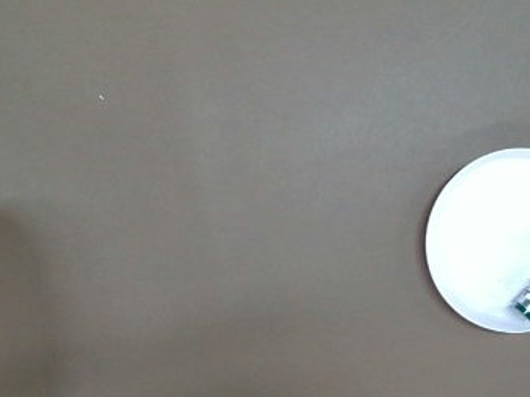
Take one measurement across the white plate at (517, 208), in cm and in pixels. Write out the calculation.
Actual span ≈ 18.4 cm
Edge pixels: (518, 149), (518, 332)
Span in the image = 332 − 149 = 183 px
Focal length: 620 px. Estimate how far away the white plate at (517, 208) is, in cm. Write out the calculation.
Depth = focal length × actual span ÷ span in the image = 620 × 18.4 ÷ 183 = 62.3 cm
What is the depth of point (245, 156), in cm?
62.9
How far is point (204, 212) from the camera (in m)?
0.636
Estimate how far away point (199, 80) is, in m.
0.621
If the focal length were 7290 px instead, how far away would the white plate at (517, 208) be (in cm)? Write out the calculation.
Depth = focal length × actual span ÷ span in the image = 7290 × 18.4 ÷ 183 = 733.0 cm
